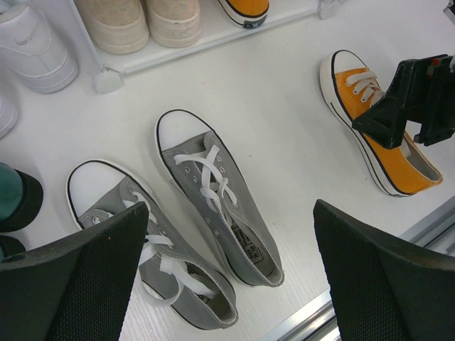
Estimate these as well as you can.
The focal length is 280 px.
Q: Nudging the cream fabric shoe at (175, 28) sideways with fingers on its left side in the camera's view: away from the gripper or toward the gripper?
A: Toward the gripper.
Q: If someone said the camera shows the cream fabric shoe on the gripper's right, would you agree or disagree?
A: Disagree.
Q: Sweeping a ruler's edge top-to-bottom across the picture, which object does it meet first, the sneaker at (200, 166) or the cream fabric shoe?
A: The cream fabric shoe.
